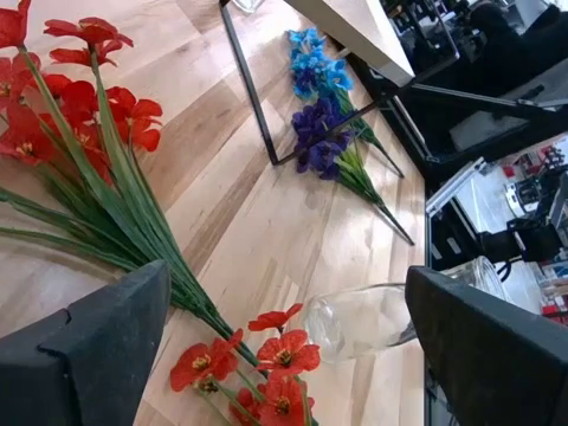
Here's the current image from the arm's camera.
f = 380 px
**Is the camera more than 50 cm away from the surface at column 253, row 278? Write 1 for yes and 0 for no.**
0

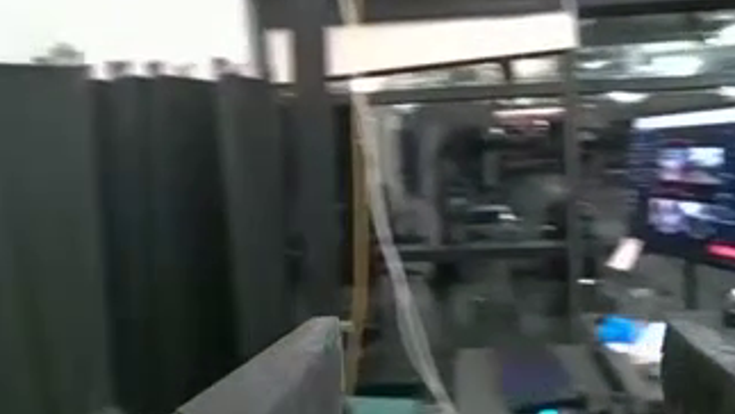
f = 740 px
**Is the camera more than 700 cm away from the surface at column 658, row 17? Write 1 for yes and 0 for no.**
0

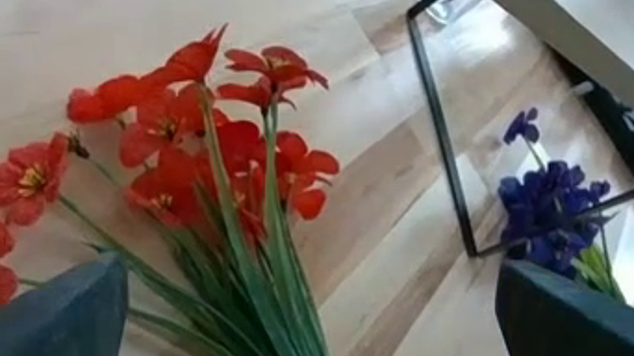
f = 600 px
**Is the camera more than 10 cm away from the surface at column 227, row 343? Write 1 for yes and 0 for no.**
1

